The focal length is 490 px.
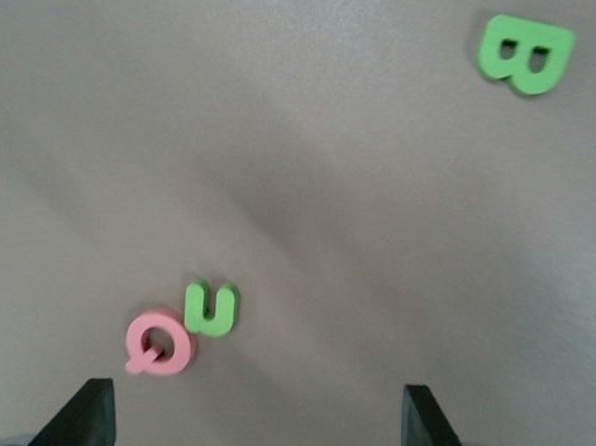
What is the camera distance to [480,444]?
0.235 meters

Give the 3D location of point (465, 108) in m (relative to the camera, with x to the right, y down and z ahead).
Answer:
(0.069, -0.048, 0.203)

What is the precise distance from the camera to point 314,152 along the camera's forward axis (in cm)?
21.5

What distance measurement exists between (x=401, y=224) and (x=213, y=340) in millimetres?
108

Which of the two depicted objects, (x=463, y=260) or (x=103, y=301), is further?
(x=103, y=301)

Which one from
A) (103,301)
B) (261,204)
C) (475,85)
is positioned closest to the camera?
(475,85)

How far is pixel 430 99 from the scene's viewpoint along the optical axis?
0.204m

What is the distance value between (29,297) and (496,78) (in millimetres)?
245

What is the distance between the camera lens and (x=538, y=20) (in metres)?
0.193

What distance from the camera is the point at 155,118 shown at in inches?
8.70

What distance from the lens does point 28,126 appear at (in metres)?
0.230

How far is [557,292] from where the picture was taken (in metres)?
0.215

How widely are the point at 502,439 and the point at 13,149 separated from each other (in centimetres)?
27.3

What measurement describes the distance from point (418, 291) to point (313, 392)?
0.073 m

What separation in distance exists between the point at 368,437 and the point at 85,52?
0.227 m

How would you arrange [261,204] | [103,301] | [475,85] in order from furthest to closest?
1. [103,301]
2. [261,204]
3. [475,85]

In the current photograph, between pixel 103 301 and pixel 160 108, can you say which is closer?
pixel 160 108

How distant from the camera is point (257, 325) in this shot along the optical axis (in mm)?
237

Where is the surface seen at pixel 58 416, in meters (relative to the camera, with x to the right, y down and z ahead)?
(-0.061, 0.050, 0.124)

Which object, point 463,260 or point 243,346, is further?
point 243,346

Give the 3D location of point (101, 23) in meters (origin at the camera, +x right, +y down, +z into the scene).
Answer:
(-0.087, -0.089, 0.215)

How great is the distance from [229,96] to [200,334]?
0.115m

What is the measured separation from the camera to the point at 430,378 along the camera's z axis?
231 mm
